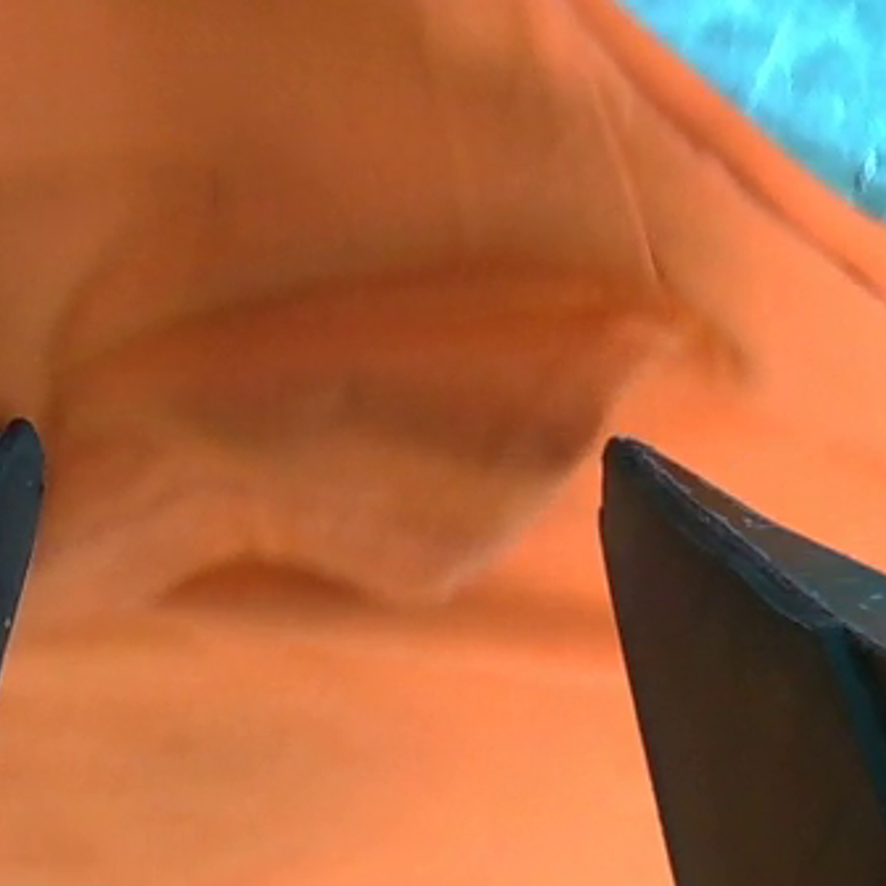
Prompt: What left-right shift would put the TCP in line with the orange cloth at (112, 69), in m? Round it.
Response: left by 0.03

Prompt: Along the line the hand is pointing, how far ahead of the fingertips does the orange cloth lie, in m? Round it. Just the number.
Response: 0.03

